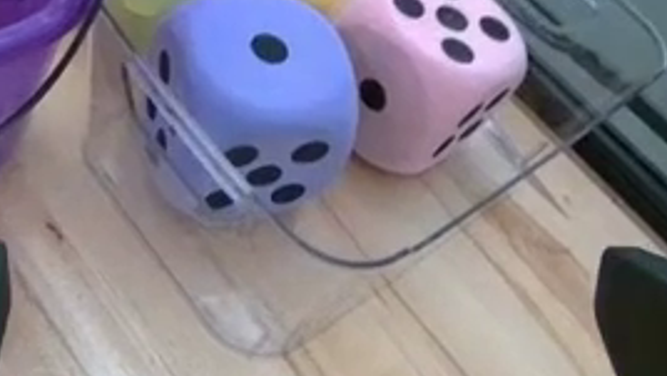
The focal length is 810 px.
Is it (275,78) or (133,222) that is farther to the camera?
(133,222)

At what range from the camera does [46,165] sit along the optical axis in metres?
0.369

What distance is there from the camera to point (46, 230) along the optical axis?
351 millimetres

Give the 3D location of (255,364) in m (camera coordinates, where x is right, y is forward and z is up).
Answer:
(-0.035, 0.356, -0.076)

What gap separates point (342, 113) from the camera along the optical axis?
34.8cm

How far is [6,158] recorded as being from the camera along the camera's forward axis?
1.102ft

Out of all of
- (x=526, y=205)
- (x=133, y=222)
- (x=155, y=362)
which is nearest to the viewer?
(x=155, y=362)

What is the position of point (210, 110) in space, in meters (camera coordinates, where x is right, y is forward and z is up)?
(-0.051, 0.325, 0.031)

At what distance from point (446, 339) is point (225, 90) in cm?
16.7

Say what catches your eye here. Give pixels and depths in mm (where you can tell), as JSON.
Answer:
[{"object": "pink die", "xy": [431, 61], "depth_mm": 385}, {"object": "clear tray", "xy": [531, 160]}]

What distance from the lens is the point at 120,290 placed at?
35.0 cm

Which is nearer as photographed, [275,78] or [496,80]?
[275,78]

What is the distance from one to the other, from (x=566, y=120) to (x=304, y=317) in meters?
0.206

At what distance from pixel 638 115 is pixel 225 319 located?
1871 millimetres

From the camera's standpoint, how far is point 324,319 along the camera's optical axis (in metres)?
0.380

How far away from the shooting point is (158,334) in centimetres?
34.5

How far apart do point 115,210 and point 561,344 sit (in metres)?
0.231

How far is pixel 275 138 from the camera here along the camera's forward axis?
13.15 inches
